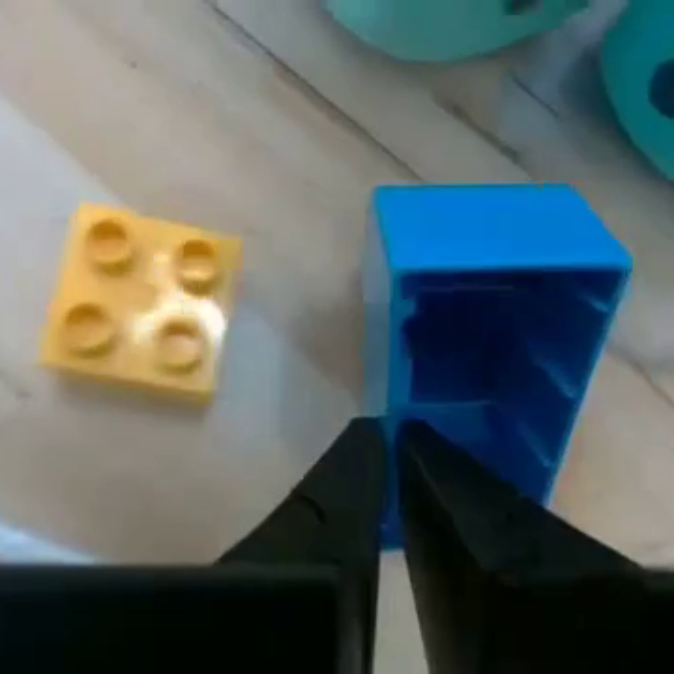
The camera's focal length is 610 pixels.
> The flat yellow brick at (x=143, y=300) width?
about 31 mm
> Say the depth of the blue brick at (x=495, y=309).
about 125 mm
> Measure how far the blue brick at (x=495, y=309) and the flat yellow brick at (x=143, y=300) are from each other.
about 70 mm
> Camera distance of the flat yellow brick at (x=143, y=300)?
about 111 mm
